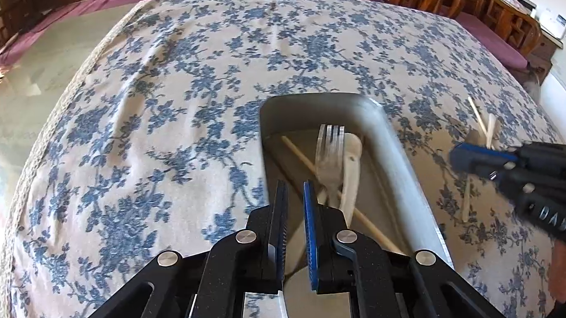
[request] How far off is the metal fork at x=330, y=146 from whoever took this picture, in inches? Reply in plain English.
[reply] The metal fork at x=330, y=146 appears at a camera distance of 9.3 in.
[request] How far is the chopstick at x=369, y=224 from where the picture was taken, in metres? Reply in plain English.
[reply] The camera sees the chopstick at x=369, y=224 at a depth of 0.206 m.
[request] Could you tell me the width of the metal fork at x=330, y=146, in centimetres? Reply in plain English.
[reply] For the metal fork at x=330, y=146, the width is 2.6 cm.
